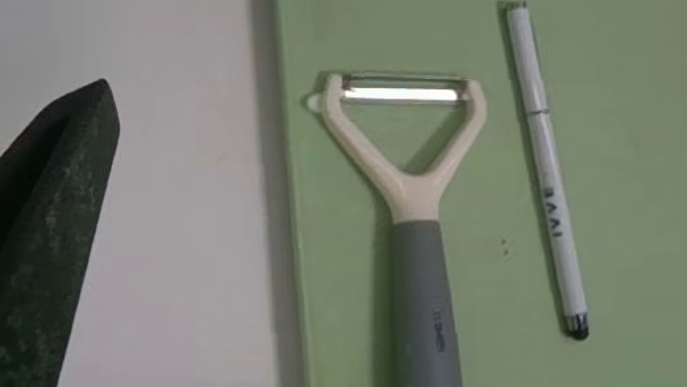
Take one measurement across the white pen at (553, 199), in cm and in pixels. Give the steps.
True span ≈ 14.0 cm
Edge pixels: (515, 1), (580, 339)
Span in pixels = √((580 - 515)² + (339 - 1)²) = 344 px
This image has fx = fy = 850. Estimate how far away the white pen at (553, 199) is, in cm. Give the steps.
Distance = focal length · true span / span in pixels = 850 · 14.0 / 344 = 34.6 cm
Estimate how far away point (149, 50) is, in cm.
31.1
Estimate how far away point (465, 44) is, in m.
0.350
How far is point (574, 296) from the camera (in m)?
0.337
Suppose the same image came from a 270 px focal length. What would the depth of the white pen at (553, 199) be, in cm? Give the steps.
Distance = focal length · true span / span in pixels = 270 · 14.0 / 344 = 11.0 cm
